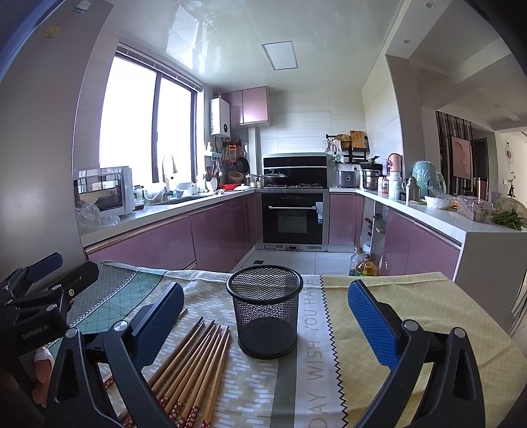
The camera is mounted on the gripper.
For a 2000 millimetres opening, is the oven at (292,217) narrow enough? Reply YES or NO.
YES.

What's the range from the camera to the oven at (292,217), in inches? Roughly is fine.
97 inches.

